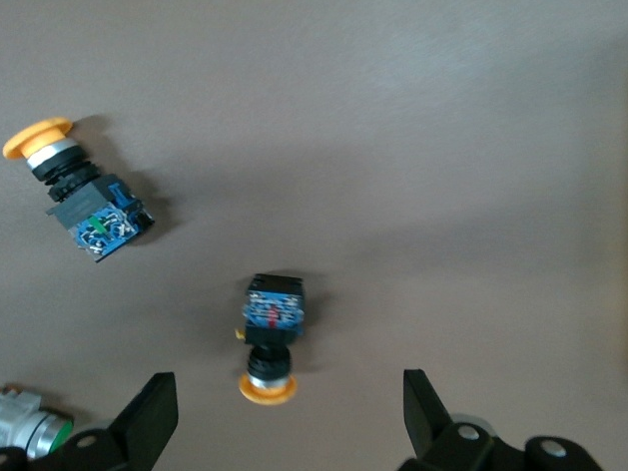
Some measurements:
- pixel (226, 405) camera depth: 29.0 cm
- depth of the black-bodied switch seen at (270, 340): 24.1 cm
- pixel (389, 232) camera distance: 24.9 cm
- estimated depth of pixel (569, 310): 26.2 cm
- extra camera distance pixel (48, 354) compared to pixel (421, 188): 4.0 cm
- pixel (278, 145) z-depth: 23.6 cm
- direct distance pixel (569, 310)–the black-bodied switch seen at (270, 340): 20.4 cm
- pixel (332, 34) depth from viewpoint: 21.8 cm
